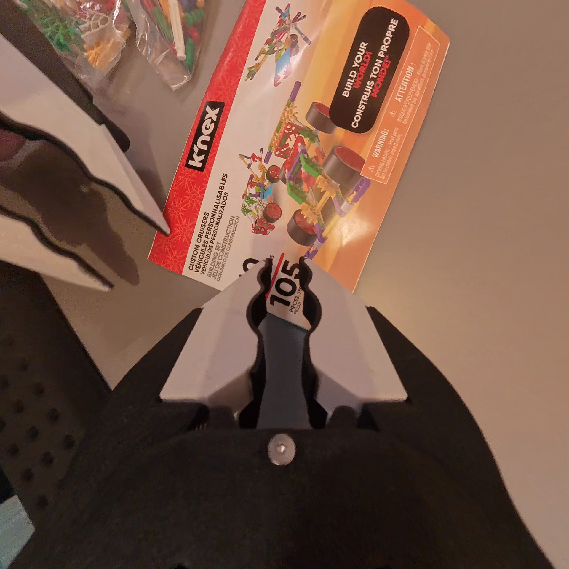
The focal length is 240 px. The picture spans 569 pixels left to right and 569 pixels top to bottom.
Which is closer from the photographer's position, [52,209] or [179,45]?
[179,45]

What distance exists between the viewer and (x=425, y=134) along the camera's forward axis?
14.1 cm

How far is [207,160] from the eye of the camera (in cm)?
16.0

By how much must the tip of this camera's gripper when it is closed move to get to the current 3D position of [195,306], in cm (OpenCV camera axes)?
(-6.4, 3.0, 1.8)

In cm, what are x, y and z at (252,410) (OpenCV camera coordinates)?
(-2.2, 8.5, 16.1)

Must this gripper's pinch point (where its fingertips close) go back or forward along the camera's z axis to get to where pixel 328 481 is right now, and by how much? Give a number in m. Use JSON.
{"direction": "back", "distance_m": 0.108}

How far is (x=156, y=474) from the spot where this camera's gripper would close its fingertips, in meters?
0.12

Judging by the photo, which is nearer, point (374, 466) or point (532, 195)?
point (374, 466)

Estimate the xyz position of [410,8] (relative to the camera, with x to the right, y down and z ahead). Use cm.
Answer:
(6.9, -15.0, 13.0)

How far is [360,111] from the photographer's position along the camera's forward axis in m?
0.14

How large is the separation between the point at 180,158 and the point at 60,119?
0.06 meters

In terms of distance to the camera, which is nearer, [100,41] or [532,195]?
[532,195]

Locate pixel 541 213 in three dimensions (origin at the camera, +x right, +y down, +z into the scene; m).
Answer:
(0.139, -0.039, 0.129)

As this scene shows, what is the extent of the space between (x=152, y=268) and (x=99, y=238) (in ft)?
0.17

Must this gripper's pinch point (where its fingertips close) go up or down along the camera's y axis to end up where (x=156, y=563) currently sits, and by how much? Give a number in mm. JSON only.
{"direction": "down", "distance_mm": 57}

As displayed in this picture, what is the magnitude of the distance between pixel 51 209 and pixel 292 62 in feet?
0.70

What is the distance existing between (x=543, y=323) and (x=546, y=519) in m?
0.10

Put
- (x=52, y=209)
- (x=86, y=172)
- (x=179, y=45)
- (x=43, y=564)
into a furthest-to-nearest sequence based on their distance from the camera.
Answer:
(x=52, y=209) → (x=179, y=45) → (x=86, y=172) → (x=43, y=564)

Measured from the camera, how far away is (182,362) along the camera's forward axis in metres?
0.07

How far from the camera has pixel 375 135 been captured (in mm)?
140

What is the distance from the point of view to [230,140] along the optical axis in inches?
6.07

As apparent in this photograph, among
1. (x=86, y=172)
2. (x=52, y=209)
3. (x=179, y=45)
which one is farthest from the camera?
(x=52, y=209)

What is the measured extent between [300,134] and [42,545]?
17.8 centimetres

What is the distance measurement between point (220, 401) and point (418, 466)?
47 millimetres

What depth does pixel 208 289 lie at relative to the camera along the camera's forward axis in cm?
16.8

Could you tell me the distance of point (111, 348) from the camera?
0.601ft

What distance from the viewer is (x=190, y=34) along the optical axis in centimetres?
16.0
